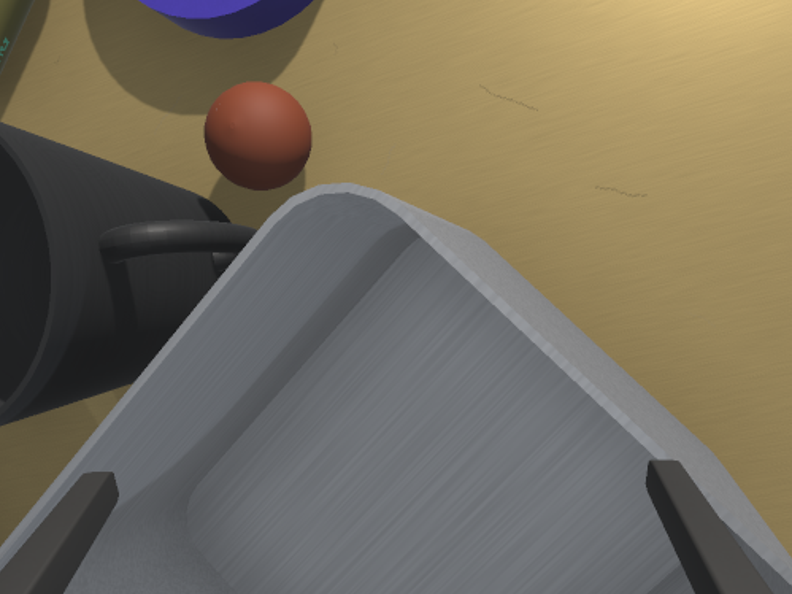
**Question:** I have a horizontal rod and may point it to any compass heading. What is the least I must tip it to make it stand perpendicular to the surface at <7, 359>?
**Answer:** 4°

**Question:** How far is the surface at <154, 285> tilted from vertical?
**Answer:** 4°

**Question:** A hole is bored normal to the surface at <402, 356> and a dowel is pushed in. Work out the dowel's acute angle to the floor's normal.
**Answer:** 0°

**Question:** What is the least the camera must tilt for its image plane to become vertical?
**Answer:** 74°

